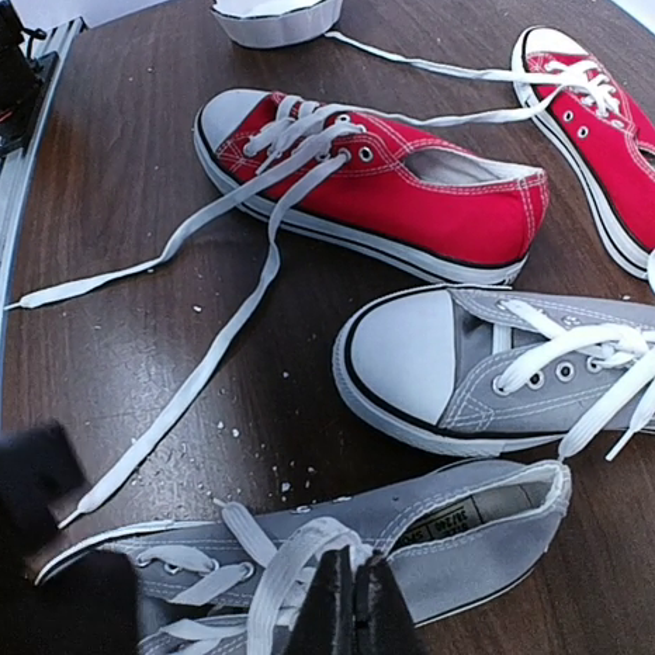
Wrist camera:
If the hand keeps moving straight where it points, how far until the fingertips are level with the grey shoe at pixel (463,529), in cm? 6.2 cm
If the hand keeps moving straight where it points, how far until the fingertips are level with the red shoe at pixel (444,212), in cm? 18.8 cm
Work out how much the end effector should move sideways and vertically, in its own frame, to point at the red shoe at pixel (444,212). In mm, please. 50 mm to the right, 37 mm up
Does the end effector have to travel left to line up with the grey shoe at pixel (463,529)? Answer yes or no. no
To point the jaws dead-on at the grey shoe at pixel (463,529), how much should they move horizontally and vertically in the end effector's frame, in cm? 4.4 cm to the right, 6.1 cm down
